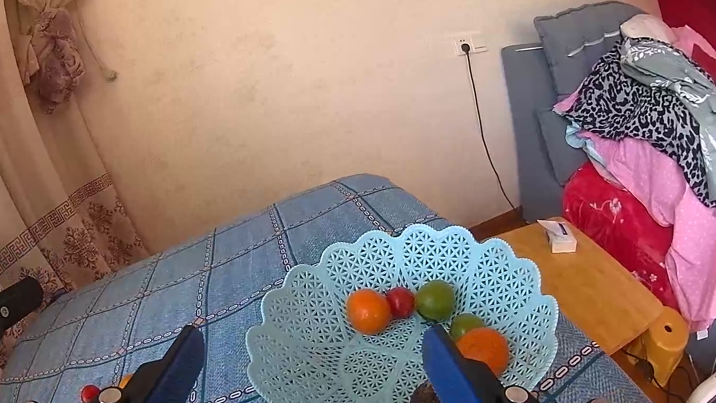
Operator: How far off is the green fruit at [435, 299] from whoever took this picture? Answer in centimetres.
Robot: About 23.9 centimetres.
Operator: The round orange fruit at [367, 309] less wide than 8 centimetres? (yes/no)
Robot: Yes.
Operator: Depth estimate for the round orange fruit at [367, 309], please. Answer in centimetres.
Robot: I'd say 24.9 centimetres.
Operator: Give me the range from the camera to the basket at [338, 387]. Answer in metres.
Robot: I'd say 0.225 metres.
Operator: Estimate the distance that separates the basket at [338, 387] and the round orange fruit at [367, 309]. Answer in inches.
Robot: Somewhere around 2.6 inches.
